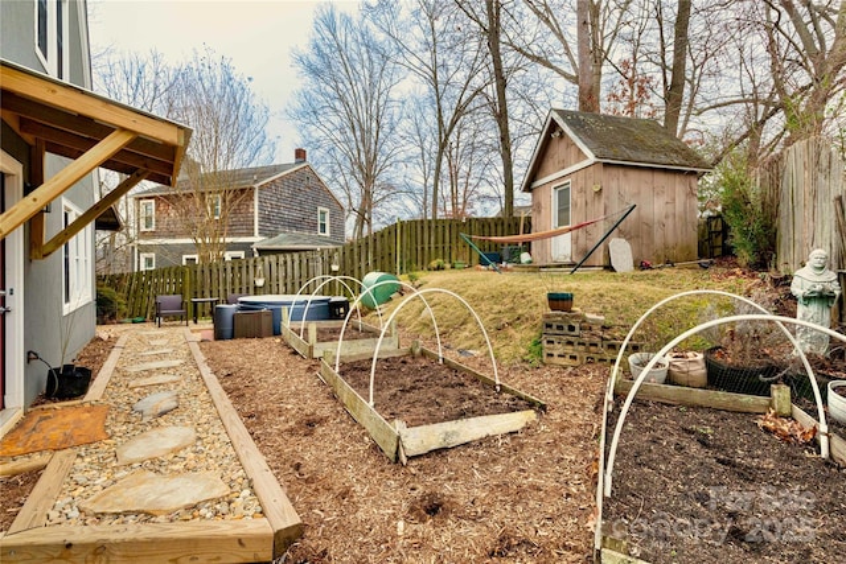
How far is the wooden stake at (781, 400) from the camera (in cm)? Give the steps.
Opposite edges: (780, 383), (783, 416)
True size ~ 24.8 cm
Size in pixels = sqrt((783 - 780)**2 + (416 - 383)**2) = 33 px
Focal length ~ 420 px
Depth = focal length * true size / size in pixels = 420 * 24.8 / 33 = 315.6 cm
